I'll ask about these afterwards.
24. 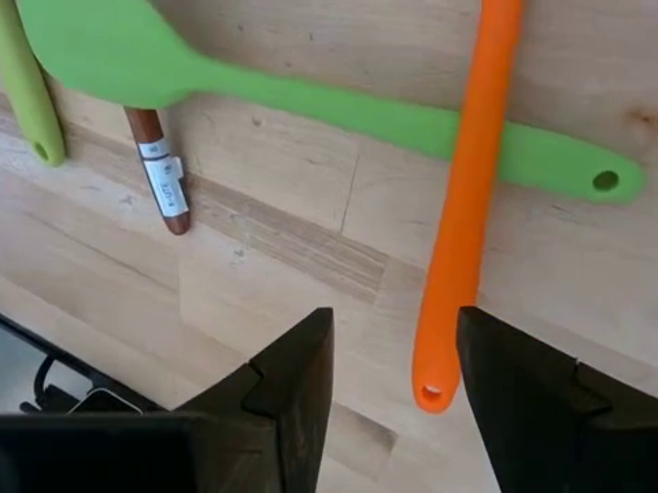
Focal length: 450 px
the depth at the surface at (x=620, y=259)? 0.131 meters
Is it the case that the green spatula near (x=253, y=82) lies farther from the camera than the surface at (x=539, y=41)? Yes
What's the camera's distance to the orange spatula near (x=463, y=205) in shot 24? 0.125 meters
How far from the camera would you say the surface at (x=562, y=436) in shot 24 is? 0.060 meters
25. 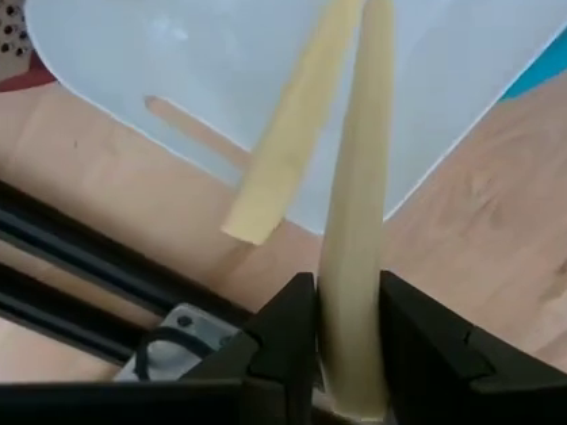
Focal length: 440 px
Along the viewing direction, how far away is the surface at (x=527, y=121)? 0.232 meters
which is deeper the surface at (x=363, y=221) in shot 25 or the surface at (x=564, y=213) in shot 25 The surface at (x=564, y=213) in shot 25
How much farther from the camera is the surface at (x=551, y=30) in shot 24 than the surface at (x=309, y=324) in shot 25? 0.034 meters
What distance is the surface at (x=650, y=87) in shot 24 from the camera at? 0.108 meters
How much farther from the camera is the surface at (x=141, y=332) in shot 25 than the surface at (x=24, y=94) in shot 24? 0.074 meters
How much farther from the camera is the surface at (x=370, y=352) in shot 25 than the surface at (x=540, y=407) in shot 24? 0.020 meters
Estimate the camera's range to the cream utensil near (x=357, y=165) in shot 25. 0.096 meters
